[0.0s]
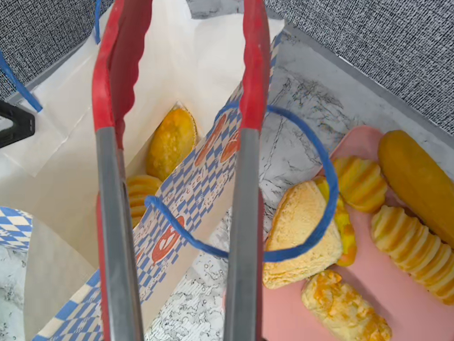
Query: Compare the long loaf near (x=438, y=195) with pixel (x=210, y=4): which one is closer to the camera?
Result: Of the two, the long loaf near (x=438, y=195) and pixel (x=210, y=4), the one nearest the camera is the long loaf near (x=438, y=195).
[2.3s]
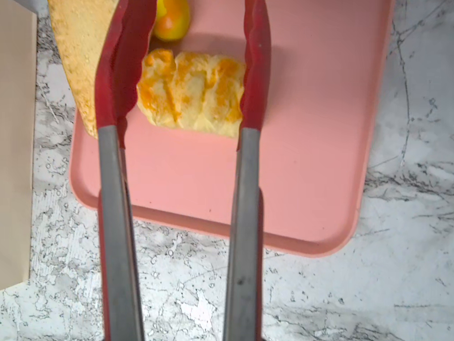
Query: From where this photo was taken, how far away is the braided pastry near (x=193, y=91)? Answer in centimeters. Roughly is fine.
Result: Seen from the camera, the braided pastry near (x=193, y=91) lies at a depth of 24 cm.
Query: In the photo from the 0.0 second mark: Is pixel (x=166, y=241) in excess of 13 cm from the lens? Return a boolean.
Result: True
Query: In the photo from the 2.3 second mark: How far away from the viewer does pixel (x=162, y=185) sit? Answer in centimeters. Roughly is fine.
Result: The scene depth at pixel (x=162, y=185) is 28 cm.
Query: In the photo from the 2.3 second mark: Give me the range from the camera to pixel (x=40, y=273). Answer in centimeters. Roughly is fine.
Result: The depth of pixel (x=40, y=273) is 31 cm.
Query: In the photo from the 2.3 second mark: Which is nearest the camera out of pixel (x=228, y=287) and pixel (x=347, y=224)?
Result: Comparing pixel (x=228, y=287) and pixel (x=347, y=224), the smaller distance from the camera belongs to pixel (x=228, y=287).
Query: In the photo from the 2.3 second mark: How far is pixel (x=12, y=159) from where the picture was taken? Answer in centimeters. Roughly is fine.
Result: The distance from the camera to pixel (x=12, y=159) is 28 cm.
